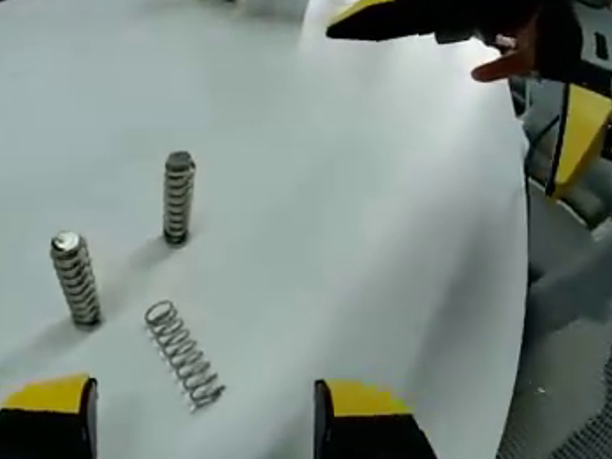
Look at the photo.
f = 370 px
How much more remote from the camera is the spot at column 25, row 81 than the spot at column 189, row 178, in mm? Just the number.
129
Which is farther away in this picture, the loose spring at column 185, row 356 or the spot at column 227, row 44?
spot at column 227, row 44
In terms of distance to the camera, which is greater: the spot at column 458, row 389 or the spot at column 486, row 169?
spot at column 486, row 169
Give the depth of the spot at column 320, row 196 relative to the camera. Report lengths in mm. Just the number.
275
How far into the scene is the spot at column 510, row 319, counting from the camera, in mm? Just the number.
236
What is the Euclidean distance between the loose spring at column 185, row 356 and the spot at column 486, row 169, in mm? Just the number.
373
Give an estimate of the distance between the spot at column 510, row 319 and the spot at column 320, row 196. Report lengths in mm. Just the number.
171
